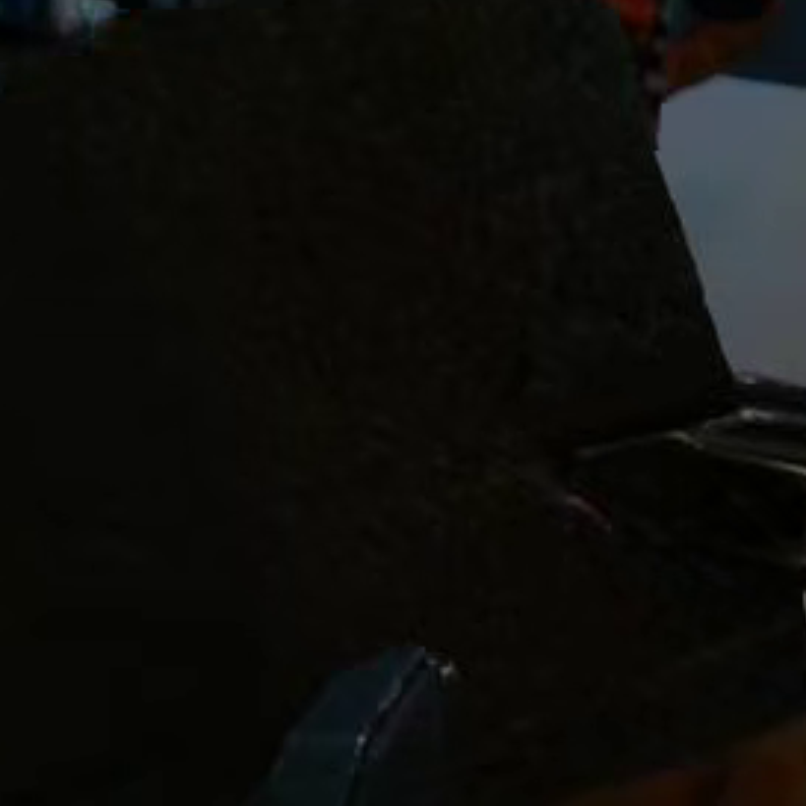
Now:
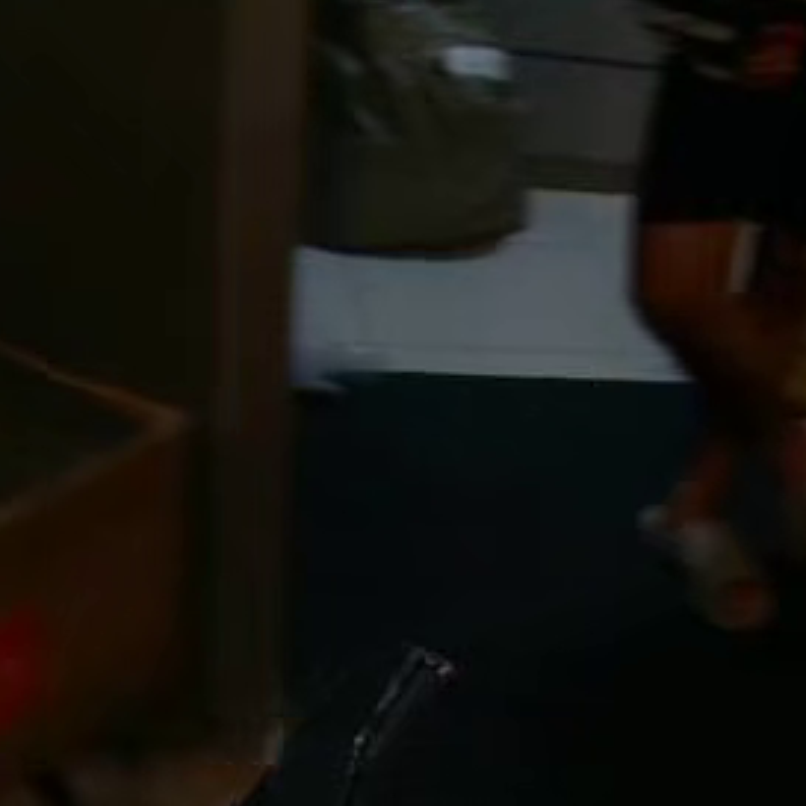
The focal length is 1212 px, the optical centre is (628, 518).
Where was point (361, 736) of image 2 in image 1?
on the gripper
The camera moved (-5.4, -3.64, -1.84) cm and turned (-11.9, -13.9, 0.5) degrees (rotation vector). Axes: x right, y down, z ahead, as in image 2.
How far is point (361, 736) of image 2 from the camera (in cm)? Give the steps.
In image 1: it moves with the camera, so can't triangulate
Estimated depth: about 8.4 cm
